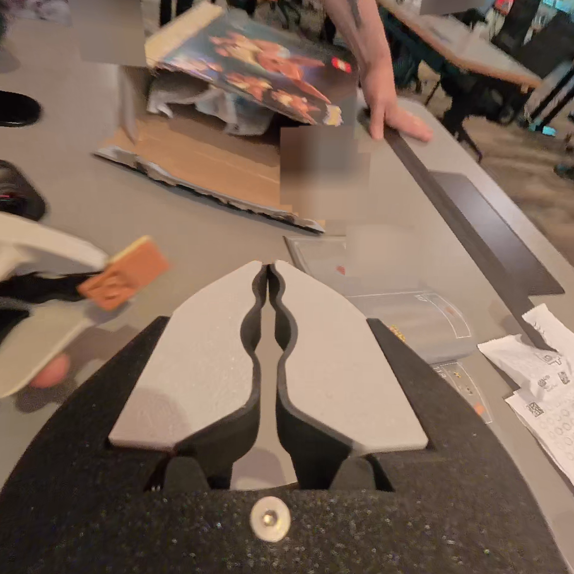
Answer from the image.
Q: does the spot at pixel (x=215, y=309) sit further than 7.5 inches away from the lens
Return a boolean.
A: False
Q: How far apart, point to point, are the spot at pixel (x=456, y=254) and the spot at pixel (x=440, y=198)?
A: 12.7 centimeters
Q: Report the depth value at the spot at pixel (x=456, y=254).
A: 44.4 centimeters
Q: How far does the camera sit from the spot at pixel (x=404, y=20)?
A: 225.5 centimeters
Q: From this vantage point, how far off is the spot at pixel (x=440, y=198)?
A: 52.8 centimeters
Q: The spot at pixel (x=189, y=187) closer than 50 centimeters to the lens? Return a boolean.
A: True
